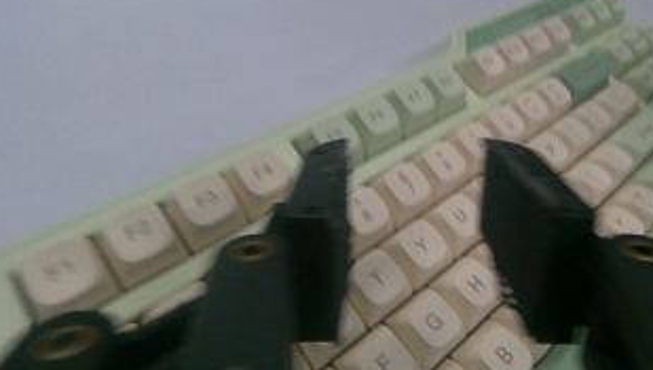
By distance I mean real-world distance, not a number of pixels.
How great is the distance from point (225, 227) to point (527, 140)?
0.405ft

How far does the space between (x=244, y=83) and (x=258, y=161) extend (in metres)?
0.088

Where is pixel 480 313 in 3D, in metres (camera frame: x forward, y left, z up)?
(0.132, -0.045, -0.038)

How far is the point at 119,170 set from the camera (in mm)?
182

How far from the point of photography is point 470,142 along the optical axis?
0.165 metres

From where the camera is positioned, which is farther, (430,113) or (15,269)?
(430,113)

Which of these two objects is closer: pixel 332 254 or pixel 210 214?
pixel 332 254

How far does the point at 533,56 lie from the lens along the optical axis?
0.203m

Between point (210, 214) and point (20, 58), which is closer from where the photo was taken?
point (210, 214)

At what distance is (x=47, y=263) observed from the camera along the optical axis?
11.6cm

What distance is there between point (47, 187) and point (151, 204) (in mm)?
70

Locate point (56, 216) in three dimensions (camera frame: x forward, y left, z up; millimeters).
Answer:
(167, 93, -11)

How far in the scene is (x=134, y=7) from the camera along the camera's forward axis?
242 millimetres

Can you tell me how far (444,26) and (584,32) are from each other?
80 millimetres

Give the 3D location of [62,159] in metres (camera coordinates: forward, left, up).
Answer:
(0.181, 0.099, 0.010)

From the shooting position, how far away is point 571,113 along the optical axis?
0.194 meters

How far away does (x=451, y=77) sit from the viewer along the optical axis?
18.0 centimetres

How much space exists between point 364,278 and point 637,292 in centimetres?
7.8

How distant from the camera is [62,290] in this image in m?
0.114

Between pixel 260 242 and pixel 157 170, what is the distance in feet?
0.394

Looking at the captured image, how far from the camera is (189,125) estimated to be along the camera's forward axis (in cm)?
19.9

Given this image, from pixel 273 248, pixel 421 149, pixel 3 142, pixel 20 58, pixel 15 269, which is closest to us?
pixel 273 248

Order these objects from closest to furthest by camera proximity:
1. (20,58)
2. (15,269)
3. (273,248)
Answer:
(273,248), (15,269), (20,58)
